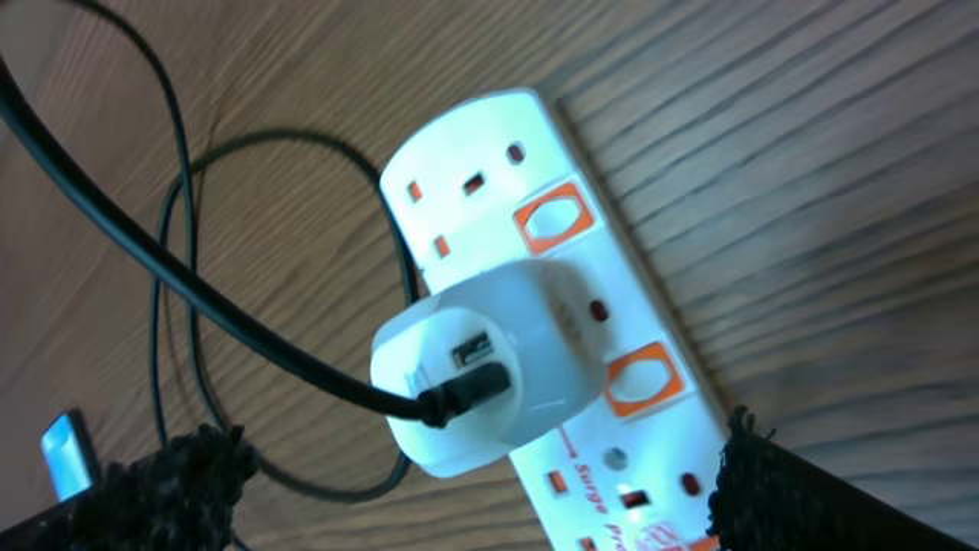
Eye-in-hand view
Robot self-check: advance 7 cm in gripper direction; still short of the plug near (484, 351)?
No.

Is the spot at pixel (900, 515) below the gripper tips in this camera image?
Yes.

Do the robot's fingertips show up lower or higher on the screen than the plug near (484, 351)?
Lower.

